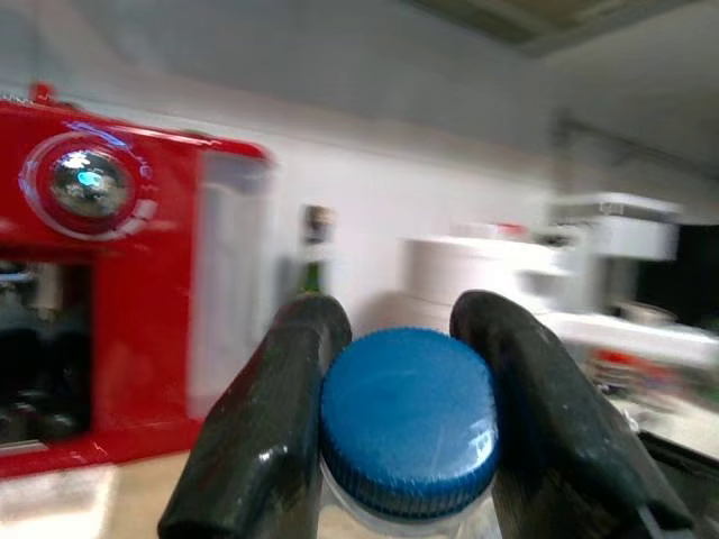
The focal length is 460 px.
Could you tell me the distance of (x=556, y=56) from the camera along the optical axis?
2.743ft

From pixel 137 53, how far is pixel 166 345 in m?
0.350

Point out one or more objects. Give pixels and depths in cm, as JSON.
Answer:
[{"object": "blue cap", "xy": [407, 422], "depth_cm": 6.6}, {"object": "red coffee machine", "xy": [100, 282], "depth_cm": 34.0}]

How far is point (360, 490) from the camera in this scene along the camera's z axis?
63mm

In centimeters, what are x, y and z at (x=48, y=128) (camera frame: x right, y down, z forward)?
(-20.9, -9.4, 30.2)

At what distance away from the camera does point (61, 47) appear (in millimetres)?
472

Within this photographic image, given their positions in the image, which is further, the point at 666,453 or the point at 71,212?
the point at 666,453

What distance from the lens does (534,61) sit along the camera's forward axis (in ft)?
2.815

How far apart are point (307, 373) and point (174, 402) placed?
35.0 centimetres

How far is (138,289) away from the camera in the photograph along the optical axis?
0.349 m

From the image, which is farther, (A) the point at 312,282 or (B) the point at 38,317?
(A) the point at 312,282

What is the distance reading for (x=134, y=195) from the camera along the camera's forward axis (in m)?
0.335

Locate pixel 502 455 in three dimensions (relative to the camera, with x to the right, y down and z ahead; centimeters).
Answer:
(2.1, 2.7, 6.7)

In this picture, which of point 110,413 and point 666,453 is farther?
point 666,453

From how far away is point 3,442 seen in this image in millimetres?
341

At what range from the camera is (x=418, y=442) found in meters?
0.064

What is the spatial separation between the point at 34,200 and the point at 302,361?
1.041ft

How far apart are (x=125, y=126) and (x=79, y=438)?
244mm
